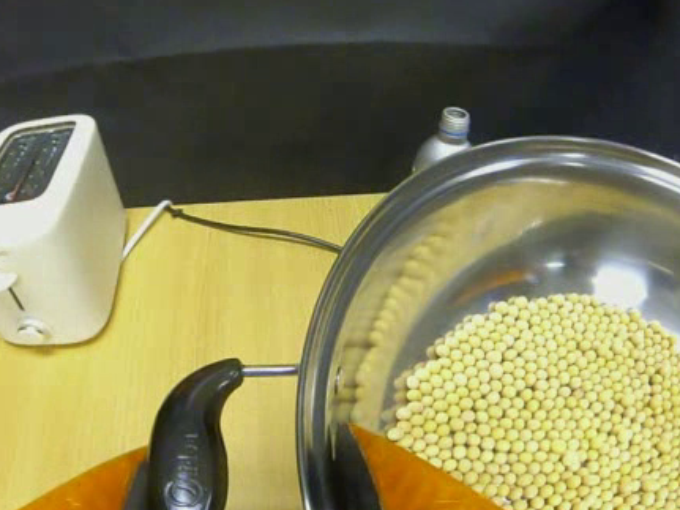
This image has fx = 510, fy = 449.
Please tell me the depth of the pot located at (x=578, y=363) as seen from the camera. I need it in inches.
8.9

Pick the nearer of the surface at (x=336, y=65) and the surface at (x=529, y=346).
surface at (x=529, y=346)

Which of the two, the toaster located at (x=32, y=229) or the surface at (x=379, y=292), is further from the camera?
toaster located at (x=32, y=229)

